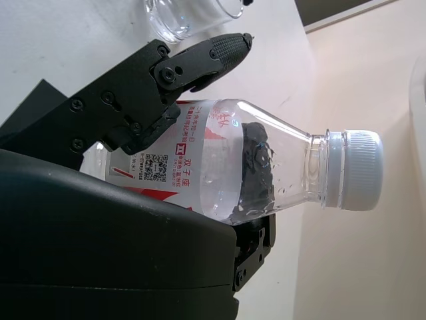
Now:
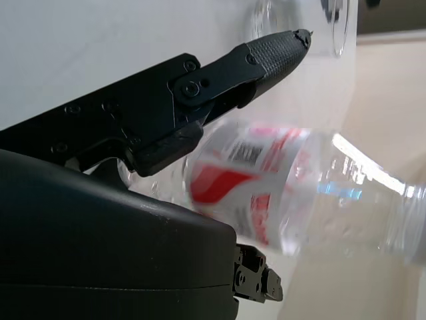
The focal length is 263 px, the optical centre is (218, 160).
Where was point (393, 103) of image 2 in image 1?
[350, 77]
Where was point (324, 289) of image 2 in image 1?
[330, 275]
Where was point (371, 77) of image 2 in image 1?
[324, 59]
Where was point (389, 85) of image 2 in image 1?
[343, 61]
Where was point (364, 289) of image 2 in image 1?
[369, 264]
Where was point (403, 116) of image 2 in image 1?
[363, 86]
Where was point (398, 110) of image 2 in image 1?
[357, 82]
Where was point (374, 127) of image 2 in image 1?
[339, 103]
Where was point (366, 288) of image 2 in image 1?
[371, 263]
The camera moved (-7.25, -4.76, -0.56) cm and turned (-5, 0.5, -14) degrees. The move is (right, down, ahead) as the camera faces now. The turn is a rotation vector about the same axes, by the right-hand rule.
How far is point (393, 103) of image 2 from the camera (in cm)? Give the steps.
In image 1: (350, 77)
Lens distortion: small
With the camera's turn undone = (350, 77) rotated by (5, -0.5, 14) degrees = (370, 87)
Shift in x = 370 - 393 = -23 px
Pixels from centre = 370 - 218 = 152 px
Depth = (focal length * move right - pixels from centre * move ahead) / shift = (263 * (-7.25) - 152 * (-0.56)) / (-23) = (-1906.75 - (-85.12)) / (-23) = -1821.63 / (-23) = 79.2 cm
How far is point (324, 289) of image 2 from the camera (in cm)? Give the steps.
In image 1: (330, 275)
Lens distortion: small
With the camera's turn undone = (330, 275) rotated by (5, -0.5, 14) degrees = (296, 271)
Shift in x = 296 - 324 = -28 px
Pixels from centre = 296 - 218 = 78 px
Depth = (focal length * move right - pixels from centre * move ahead) / shift = (263 * (-7.25) - 78 * (-0.56)) / (-28) = (-1906.75 - (-43.68)) / (-28) = -1863.07 / (-28) = 66.5 cm
